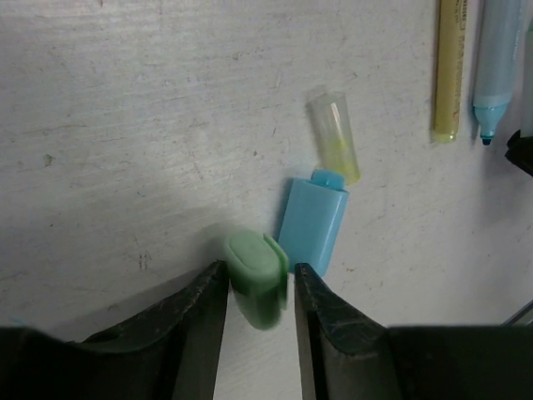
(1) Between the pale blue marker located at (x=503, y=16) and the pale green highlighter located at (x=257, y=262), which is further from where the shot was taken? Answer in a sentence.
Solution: Of the two, the pale green highlighter located at (x=257, y=262) and the pale blue marker located at (x=503, y=16), the farther is the pale blue marker.
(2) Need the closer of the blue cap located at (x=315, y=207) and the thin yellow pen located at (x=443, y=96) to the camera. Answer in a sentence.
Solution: Between the blue cap located at (x=315, y=207) and the thin yellow pen located at (x=443, y=96), the one more in the foreground is the blue cap.
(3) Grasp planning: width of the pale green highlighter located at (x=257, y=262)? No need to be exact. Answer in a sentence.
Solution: For the pale green highlighter located at (x=257, y=262), the width is 0.02 m.
